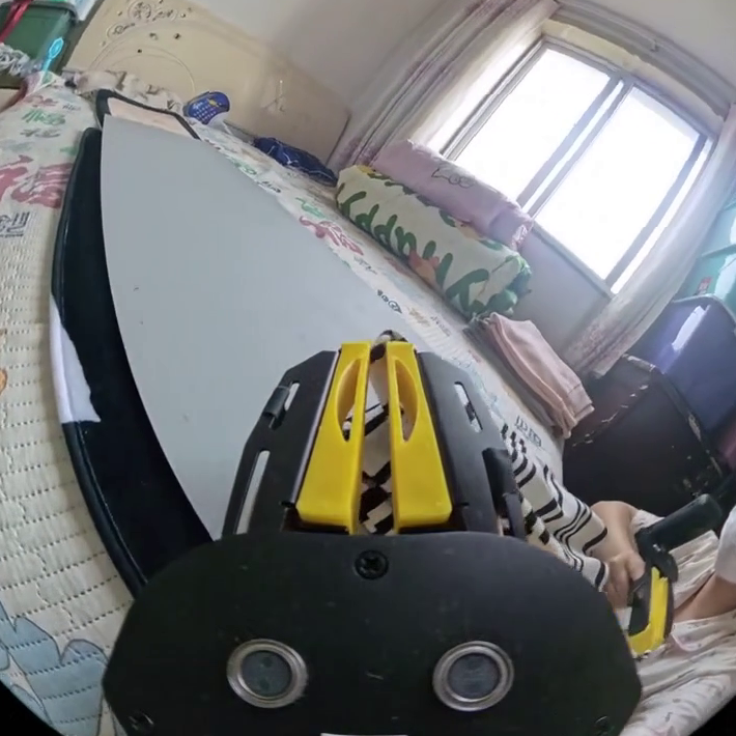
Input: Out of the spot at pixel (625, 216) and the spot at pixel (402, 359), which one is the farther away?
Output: spot at pixel (625, 216)
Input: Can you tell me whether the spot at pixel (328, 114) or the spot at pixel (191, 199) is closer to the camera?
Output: spot at pixel (191, 199)
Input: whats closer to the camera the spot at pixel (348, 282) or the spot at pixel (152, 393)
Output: spot at pixel (152, 393)
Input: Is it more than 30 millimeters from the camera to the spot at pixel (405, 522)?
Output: yep
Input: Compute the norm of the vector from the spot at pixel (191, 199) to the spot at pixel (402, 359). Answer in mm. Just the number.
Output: 548
